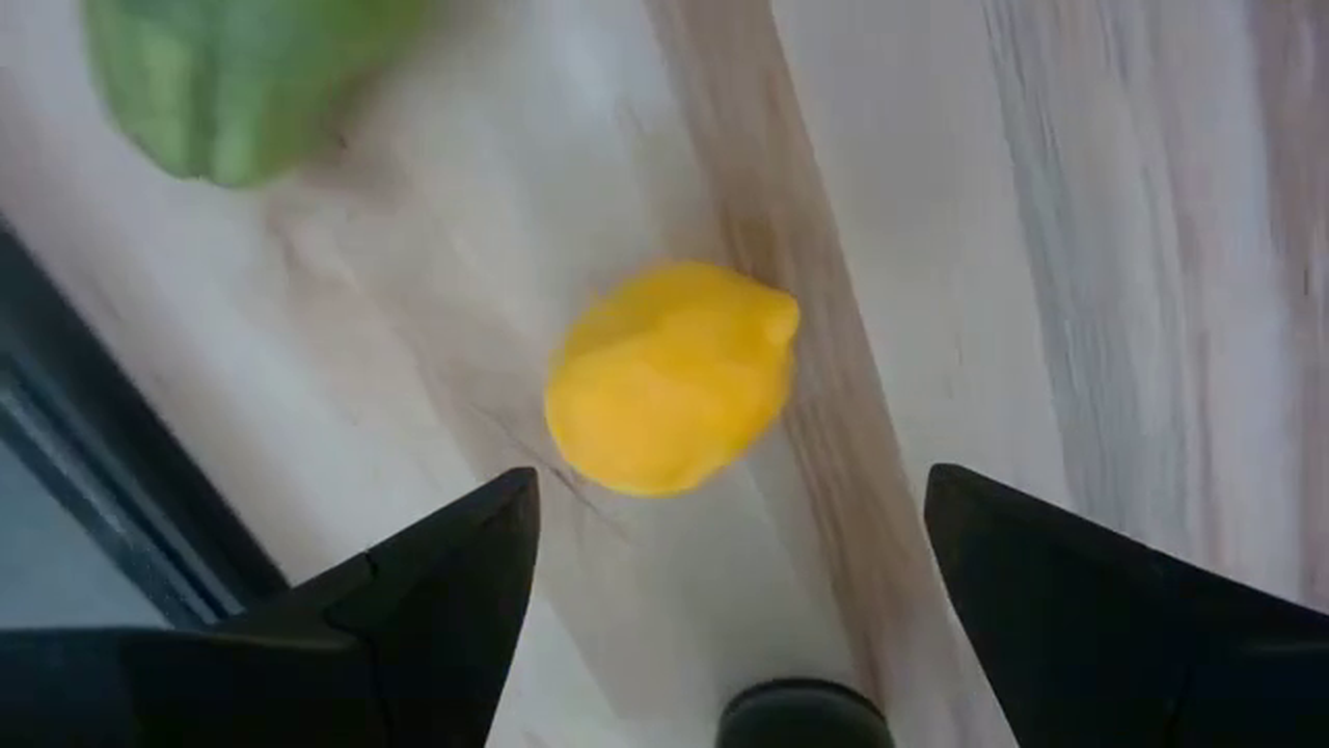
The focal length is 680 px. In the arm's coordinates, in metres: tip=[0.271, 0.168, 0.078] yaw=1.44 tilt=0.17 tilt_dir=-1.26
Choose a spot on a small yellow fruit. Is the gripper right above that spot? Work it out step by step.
Small yellow fruit: pixel (669, 379)
Where the gripper would land: (747, 384)
Offset right in the image ~ -0.017 m
Offset up in the image ~ 0.002 m
Image right, in the arm's axes = (cos(yaw), sin(yaw)) = (cos(1.44), sin(1.44)) = (0.130, 0.991)
Image up, in the arm's axes = (-sin(yaw), cos(yaw)) = (-0.991, 0.130)
Move = offset right * image right + offset up * image up = -0.017 * (0.130, 0.991) + 0.002 * (-0.991, 0.130) = (-0.004, -0.017) m
Goal = tip + move = (0.271, 0.168) + (-0.004, -0.017) = (0.267, 0.151) m
Distance to move = sqrt((-0.004)**2 + (-0.017)**2) = 0.017 m
Lined up (within 0.02 m)? 0.017 < 0.02, so yes
